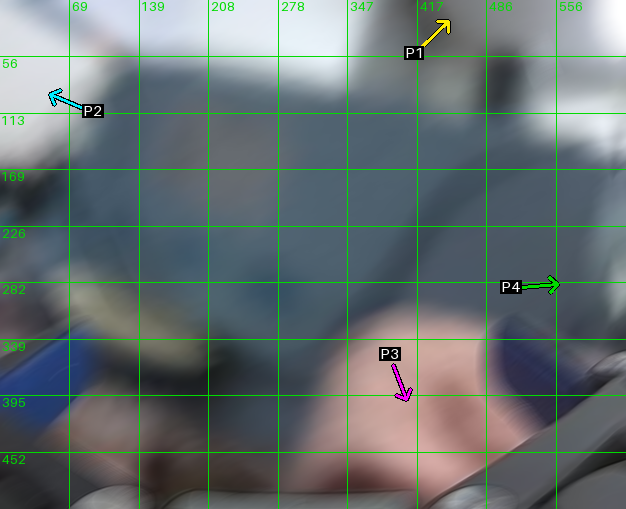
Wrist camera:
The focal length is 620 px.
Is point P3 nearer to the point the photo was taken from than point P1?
Yes.
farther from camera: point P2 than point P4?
Yes.
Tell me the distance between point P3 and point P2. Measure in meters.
2.08
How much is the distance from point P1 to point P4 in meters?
3.93
